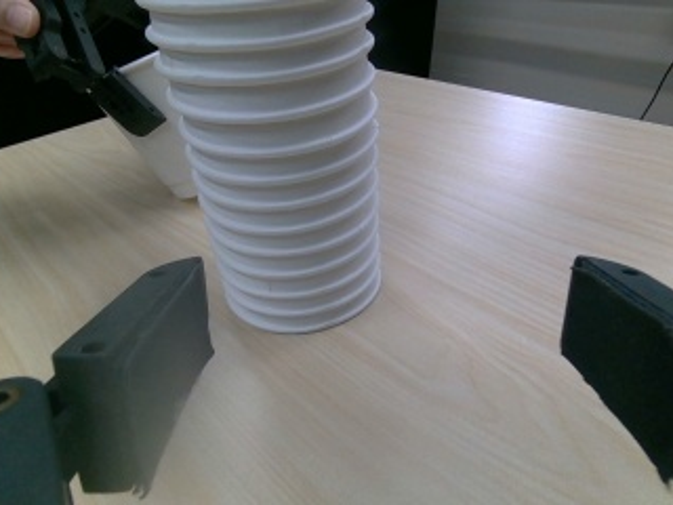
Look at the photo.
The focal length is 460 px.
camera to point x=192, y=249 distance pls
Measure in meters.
0.293 meters.

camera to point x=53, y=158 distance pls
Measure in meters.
0.436 meters.

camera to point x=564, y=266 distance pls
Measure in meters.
0.253 meters.

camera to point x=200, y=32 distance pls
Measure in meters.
0.152 meters.

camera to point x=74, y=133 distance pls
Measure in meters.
0.489 meters.

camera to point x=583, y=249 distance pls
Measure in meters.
0.263 meters.

